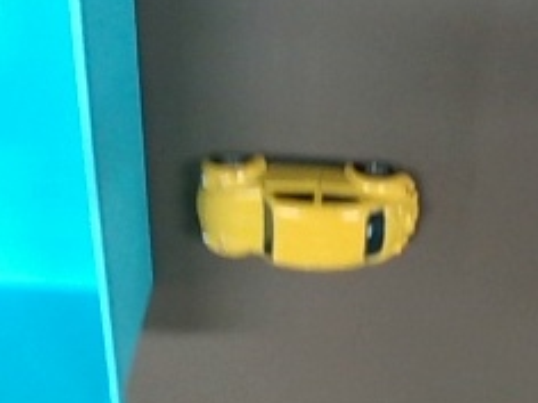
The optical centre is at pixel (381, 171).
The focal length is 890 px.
With axes x right, y forward, z up, give the vector in m that goes from the camera to the car. -> (-0.039, 0.405, -0.019)
